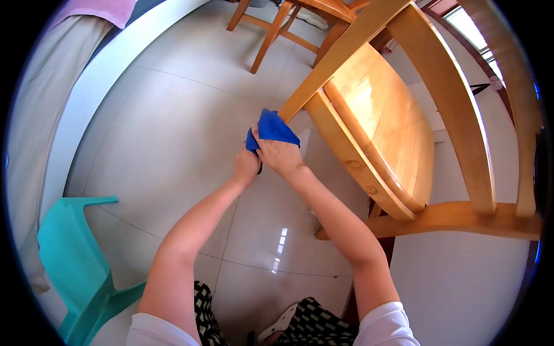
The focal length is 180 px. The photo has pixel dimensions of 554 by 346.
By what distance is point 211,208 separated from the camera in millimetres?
320

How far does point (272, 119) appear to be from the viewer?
0.329 meters

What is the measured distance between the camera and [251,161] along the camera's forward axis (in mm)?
425

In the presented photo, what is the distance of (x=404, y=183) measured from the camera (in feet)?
0.923

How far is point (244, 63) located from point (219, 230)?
74.1 cm

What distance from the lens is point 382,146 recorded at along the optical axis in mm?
274

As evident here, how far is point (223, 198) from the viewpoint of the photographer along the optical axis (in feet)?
1.182

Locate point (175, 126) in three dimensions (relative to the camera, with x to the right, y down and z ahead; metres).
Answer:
(-0.365, -0.169, 0.547)

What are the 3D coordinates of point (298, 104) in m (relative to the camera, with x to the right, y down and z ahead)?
(0.035, -0.117, 0.282)

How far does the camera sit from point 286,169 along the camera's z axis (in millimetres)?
357

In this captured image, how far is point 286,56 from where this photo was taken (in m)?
0.799

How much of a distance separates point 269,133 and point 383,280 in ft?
1.118

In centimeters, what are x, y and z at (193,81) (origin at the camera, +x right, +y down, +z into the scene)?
(-34.8, -38.1, 60.6)

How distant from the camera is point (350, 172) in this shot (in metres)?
0.312
